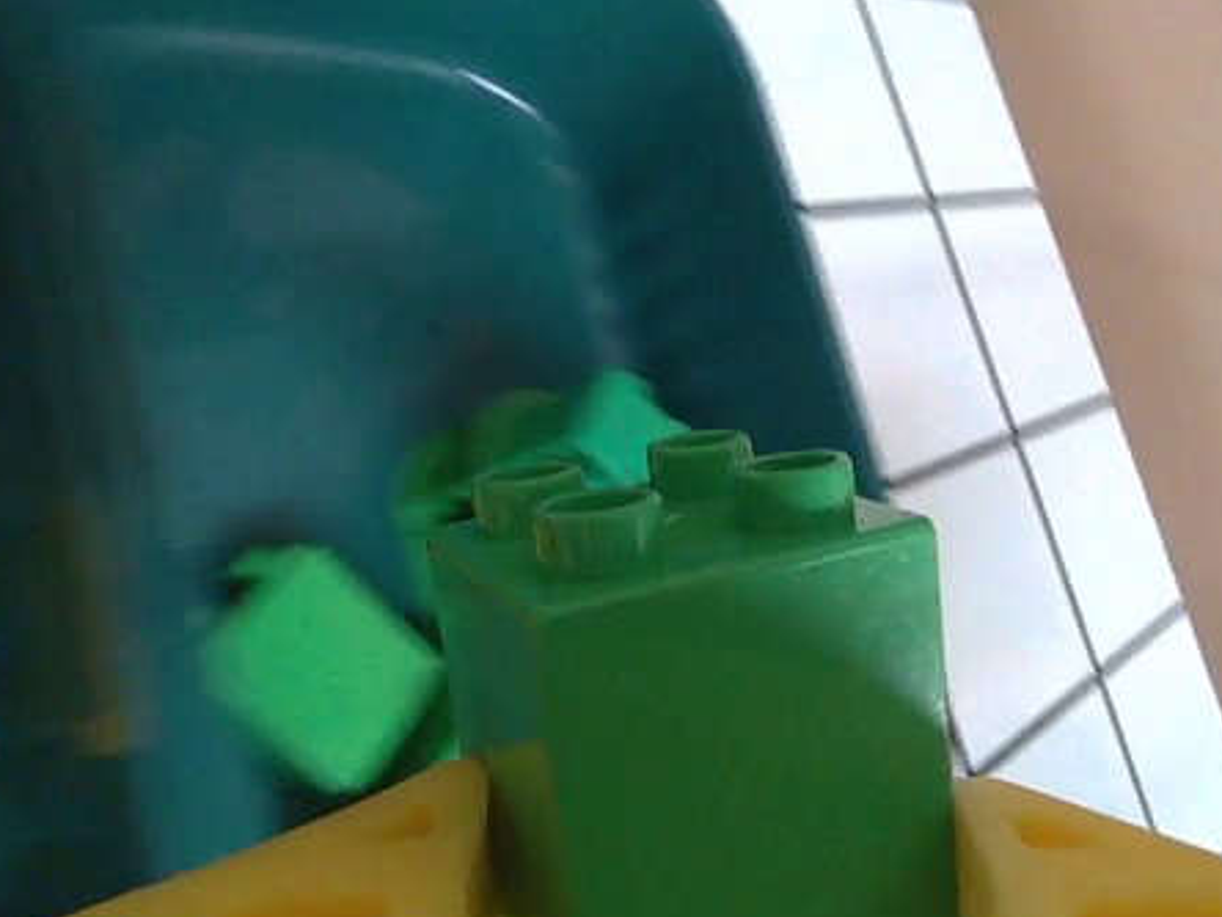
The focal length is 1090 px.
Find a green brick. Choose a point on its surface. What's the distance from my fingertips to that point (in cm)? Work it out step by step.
Where the fingertips would meet: at (723, 832), depth ≈ 9.4 cm
Green brick: at (697, 676), depth ≈ 7.5 cm
Ahead = object depth - fingertip depth = 7.5 - 9.4 = -1.9 cm
Right of the fingertips ≈ -0.2 cm
Down from the fingertips ≈ -1.8 cm
Total distance = sqrt(ahead^2 + right^2 + down^2) = sqrt((-1.9)^2 + (-0.2)^2 + (-1.8)^2) = 2.6 cm
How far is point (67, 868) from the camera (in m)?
0.17
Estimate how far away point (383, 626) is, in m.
0.21
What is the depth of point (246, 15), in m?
0.23
